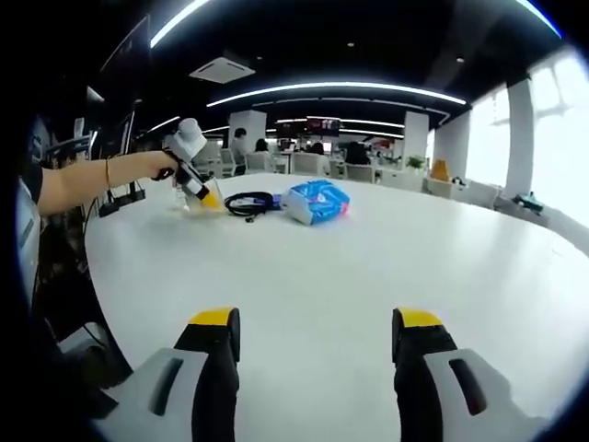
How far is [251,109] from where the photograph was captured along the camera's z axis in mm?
4823

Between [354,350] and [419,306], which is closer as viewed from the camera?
[354,350]

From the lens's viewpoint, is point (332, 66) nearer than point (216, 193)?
No

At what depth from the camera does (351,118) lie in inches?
195.39

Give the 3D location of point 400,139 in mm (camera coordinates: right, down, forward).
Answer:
(2562, -2410, 4815)

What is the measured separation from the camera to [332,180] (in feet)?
3.63

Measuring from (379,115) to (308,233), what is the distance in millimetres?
5729

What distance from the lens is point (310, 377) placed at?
11.4 cm

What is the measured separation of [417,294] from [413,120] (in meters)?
5.72

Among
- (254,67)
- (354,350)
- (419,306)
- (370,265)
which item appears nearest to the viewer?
(354,350)

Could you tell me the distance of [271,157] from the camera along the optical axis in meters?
3.86

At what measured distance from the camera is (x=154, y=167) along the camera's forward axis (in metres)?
0.27

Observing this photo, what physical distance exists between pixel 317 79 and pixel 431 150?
3590 mm

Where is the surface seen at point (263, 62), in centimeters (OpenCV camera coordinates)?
(-101.0, -338.5, 294.8)

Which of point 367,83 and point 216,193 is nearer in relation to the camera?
point 216,193

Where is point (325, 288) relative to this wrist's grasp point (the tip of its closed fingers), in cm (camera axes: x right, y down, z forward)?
(0.5, 2.3, 9.5)

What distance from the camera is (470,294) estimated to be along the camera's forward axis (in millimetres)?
192

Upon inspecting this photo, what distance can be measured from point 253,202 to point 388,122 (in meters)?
5.64

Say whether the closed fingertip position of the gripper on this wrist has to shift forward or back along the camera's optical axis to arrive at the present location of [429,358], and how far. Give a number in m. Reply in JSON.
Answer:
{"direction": "back", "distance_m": 0.077}

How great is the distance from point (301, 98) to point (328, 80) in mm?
1300

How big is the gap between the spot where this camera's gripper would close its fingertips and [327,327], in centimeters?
5.8

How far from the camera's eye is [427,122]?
4.21 m

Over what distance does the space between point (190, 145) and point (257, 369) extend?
1.248 feet

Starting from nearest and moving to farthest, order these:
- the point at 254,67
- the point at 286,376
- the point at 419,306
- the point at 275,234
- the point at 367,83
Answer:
the point at 286,376 → the point at 419,306 → the point at 275,234 → the point at 254,67 → the point at 367,83

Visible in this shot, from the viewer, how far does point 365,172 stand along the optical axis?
9.339 feet

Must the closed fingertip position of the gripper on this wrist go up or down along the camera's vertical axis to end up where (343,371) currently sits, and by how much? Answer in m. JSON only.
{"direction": "down", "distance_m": 0.062}

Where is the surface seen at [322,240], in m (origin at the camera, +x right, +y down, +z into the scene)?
(0.019, 0.031, 0.347)
